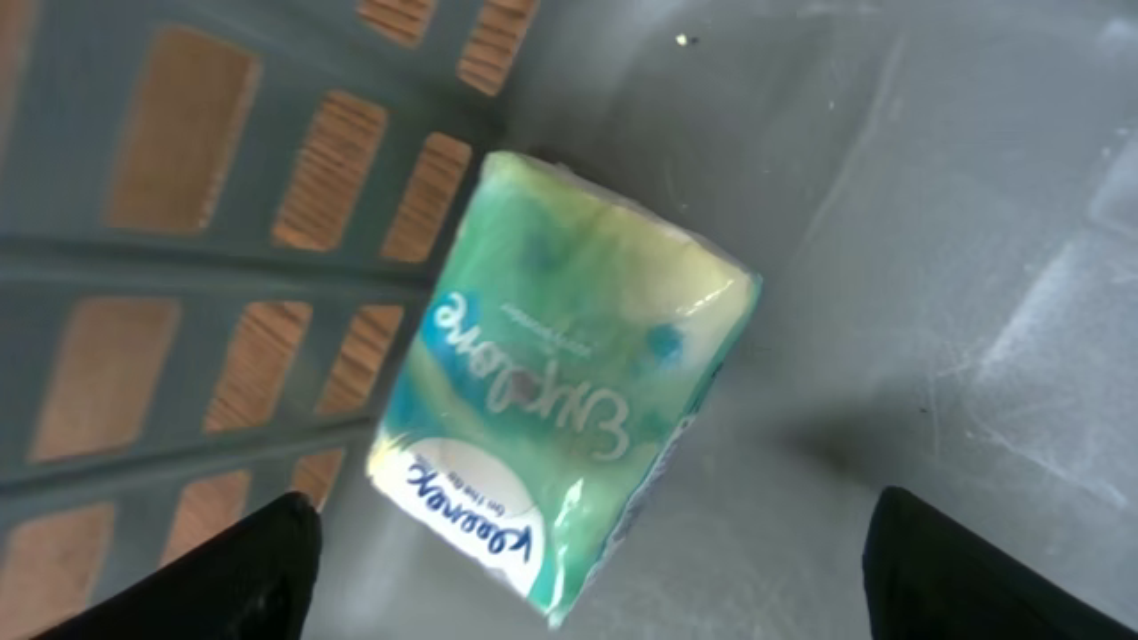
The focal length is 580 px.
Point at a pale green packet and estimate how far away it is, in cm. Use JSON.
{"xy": [587, 317], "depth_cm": 9.8}
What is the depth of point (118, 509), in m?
0.092
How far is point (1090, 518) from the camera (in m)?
0.097
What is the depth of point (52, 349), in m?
0.072
